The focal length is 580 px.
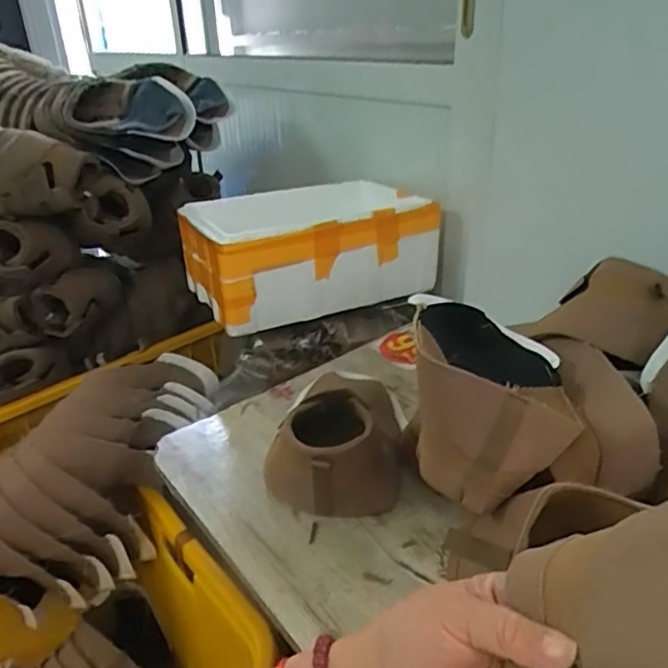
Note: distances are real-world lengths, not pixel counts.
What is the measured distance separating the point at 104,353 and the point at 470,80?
0.97 m

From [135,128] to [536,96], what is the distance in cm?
73.1

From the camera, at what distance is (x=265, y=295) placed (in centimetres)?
93.6

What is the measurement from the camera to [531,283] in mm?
1021

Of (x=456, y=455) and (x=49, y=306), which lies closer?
(x=456, y=455)

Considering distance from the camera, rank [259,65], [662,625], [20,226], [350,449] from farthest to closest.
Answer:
[259,65]
[20,226]
[350,449]
[662,625]

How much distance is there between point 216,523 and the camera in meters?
0.66

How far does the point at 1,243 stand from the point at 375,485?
88.6cm

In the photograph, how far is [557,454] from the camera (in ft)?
1.73

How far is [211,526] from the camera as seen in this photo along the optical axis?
653 millimetres

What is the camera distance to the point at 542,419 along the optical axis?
507mm

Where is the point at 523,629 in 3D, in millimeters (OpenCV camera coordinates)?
(88, 138, 277)

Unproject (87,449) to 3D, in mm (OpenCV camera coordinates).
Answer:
(-353, 165, 834)

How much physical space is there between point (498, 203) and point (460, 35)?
11.20 inches

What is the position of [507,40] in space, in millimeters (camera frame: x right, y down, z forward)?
(260, -440, 872)

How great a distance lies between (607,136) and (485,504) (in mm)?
634

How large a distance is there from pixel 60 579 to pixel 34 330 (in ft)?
1.85

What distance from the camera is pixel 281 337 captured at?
105.0 centimetres

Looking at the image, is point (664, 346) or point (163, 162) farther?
point (163, 162)

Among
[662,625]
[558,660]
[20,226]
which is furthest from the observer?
[20,226]

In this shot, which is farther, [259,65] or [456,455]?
[259,65]

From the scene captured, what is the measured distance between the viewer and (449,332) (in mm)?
646

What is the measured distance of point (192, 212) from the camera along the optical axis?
1141 mm
